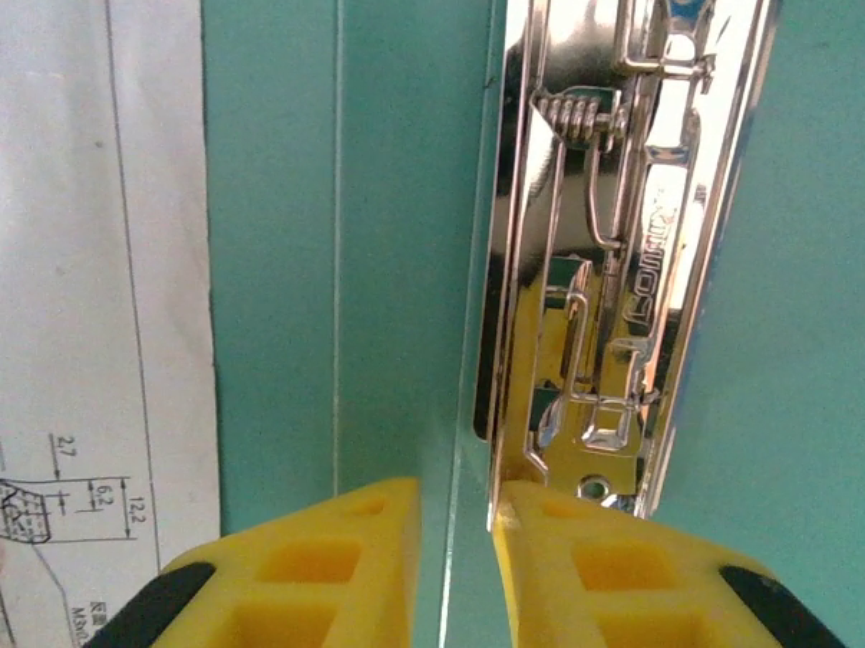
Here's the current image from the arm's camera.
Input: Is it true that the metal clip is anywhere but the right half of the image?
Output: no
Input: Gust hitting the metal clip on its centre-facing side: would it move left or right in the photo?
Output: right
